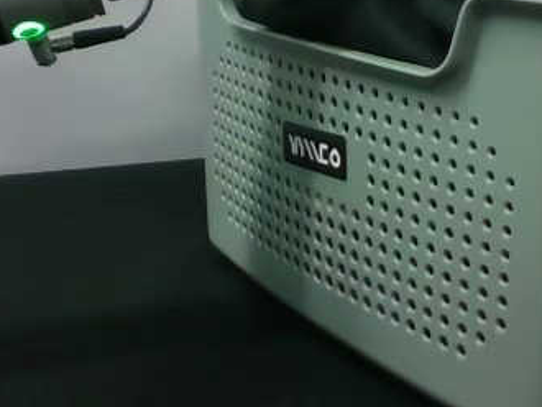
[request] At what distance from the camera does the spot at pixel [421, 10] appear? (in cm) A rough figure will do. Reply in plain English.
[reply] The estimated depth of the spot at pixel [421, 10] from the camera is 42 centimetres.
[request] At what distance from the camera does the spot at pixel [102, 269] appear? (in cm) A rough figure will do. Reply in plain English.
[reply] The estimated depth of the spot at pixel [102, 269] from the camera is 62 centimetres.
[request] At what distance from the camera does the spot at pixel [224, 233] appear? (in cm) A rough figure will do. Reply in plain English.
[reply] The estimated depth of the spot at pixel [224, 233] from the camera is 62 centimetres.
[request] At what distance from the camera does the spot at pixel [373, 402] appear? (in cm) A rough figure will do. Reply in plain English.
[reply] The estimated depth of the spot at pixel [373, 402] from the camera is 47 centimetres.
